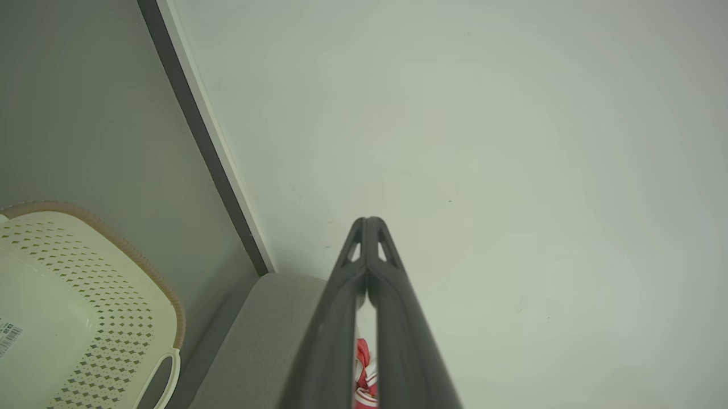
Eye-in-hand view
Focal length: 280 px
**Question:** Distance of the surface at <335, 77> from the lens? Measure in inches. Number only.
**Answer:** 20.7

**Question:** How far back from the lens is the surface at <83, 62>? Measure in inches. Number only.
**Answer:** 16.1

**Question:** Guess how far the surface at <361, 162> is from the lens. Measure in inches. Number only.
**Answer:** 24.3

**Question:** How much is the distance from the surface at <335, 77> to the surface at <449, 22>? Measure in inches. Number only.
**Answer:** 8.6

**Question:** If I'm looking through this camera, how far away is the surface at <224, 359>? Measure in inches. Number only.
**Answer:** 22.1

